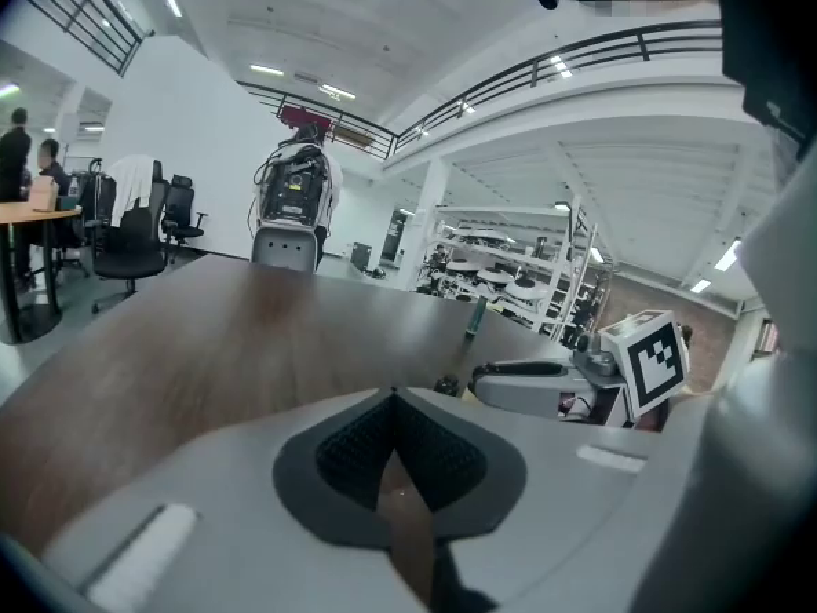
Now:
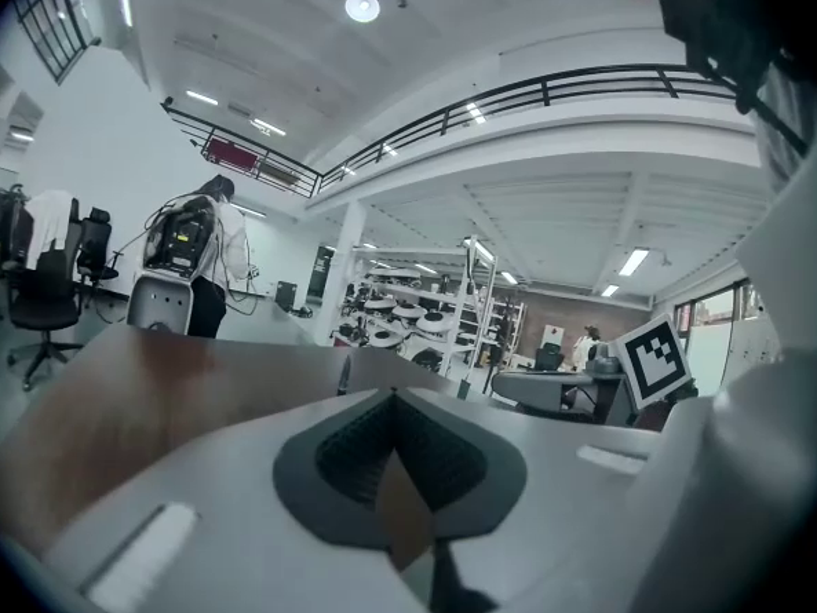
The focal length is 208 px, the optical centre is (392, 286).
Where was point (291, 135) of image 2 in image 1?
[361, 98]
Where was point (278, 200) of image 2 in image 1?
[354, 162]
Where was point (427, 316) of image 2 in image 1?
[518, 281]
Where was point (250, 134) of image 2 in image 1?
[320, 98]
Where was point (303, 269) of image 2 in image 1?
[378, 231]
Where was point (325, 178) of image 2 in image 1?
[401, 138]
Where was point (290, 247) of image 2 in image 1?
[364, 209]
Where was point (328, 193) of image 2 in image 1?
[406, 152]
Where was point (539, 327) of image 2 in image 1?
[620, 315]
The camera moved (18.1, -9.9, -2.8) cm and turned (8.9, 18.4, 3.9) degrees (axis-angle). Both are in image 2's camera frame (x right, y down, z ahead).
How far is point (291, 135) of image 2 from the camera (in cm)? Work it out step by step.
Match in image 1: (361, 98)
Lens distortion: too large to triangulate
Depth ≈ 615.2 cm
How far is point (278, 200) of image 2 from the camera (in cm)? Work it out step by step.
Match in image 1: (354, 162)
Lens distortion: too large to triangulate
Depth ≈ 439.6 cm
